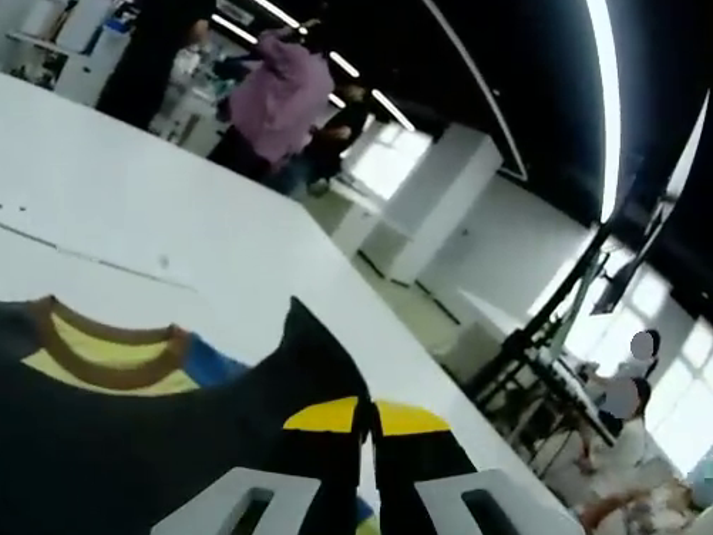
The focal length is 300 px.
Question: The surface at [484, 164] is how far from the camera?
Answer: 13.9 feet

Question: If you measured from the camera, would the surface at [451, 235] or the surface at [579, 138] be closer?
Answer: the surface at [579, 138]

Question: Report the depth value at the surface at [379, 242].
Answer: 14.0 feet

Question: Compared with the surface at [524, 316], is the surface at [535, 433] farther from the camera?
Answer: no

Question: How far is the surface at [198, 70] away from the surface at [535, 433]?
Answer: 22.7 feet

